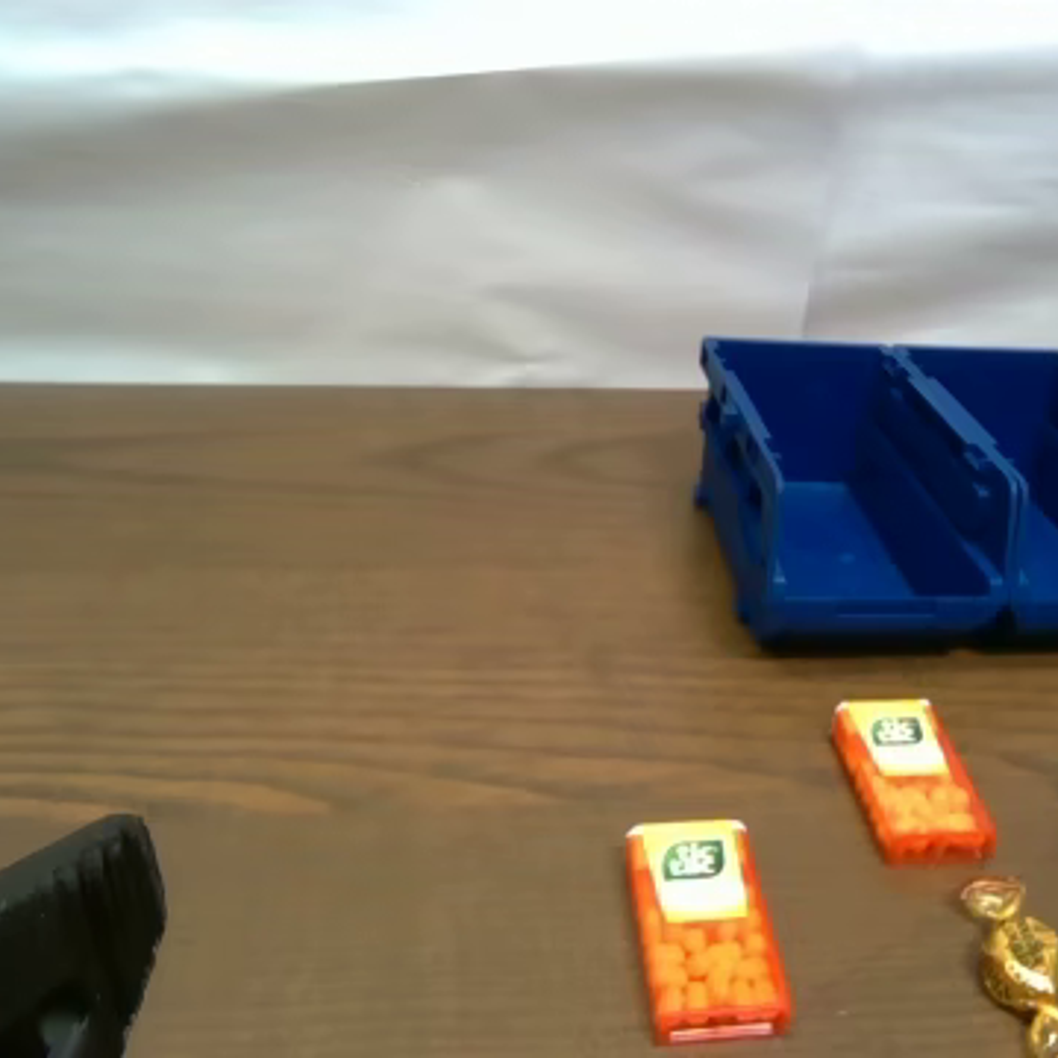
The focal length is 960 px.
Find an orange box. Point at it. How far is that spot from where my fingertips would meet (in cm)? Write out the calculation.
Where the fingertips would meet: pixel (602, 884), depth ≈ 9.6 cm
Orange box: pixel (709, 941), depth ≈ 26.8 cm
Ahead = object depth - fingertip depth = 26.8 - 9.6 = 17.2 cm
Right of the fingertips ≈ 3.1 cm
Down from the fingertips ≈ 8.0 cm
Straight-line distance = √(ahead² + right² + down²) = √(17.2² + 3.1² + 8.0²) = 19.2 cm
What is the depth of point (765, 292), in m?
0.603
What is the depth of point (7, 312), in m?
0.572
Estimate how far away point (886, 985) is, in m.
0.271
